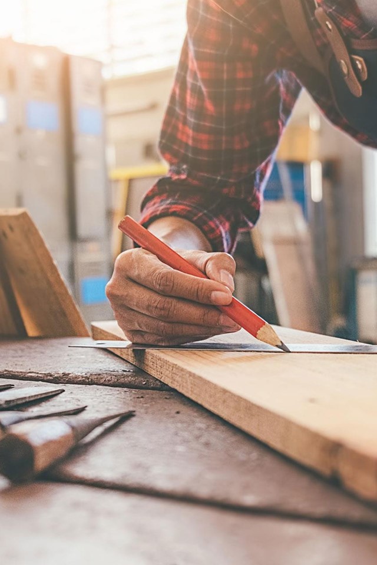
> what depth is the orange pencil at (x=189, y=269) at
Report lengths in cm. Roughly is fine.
In camera coordinates, the orange pencil at (x=189, y=269) has a depth of 72 cm.
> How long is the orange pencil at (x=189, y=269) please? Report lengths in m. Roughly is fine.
At its longest, the orange pencil at (x=189, y=269) measures roughly 0.16 m.
